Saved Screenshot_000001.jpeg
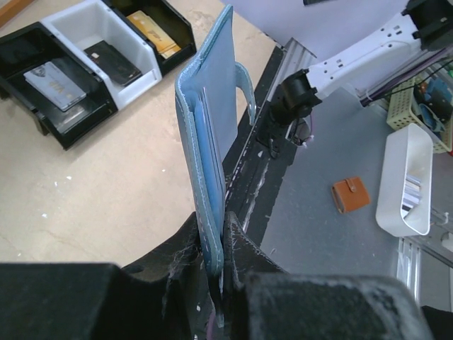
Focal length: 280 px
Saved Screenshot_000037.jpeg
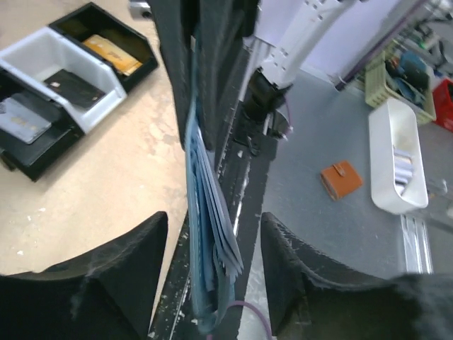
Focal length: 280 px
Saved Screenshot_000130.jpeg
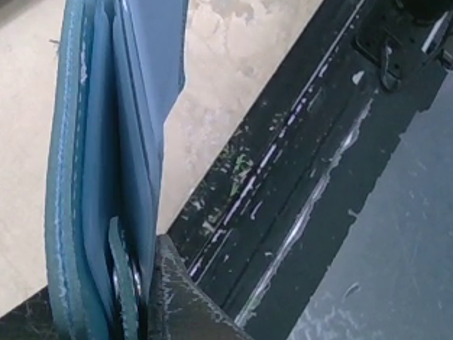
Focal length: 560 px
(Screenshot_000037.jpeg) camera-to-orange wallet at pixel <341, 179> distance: 67.9 cm
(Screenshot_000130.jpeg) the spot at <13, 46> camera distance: 49.6 cm
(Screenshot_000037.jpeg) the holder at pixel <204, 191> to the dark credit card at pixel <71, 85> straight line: 56.8 cm
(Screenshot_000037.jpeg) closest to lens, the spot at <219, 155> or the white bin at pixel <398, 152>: The spot at <219, 155>
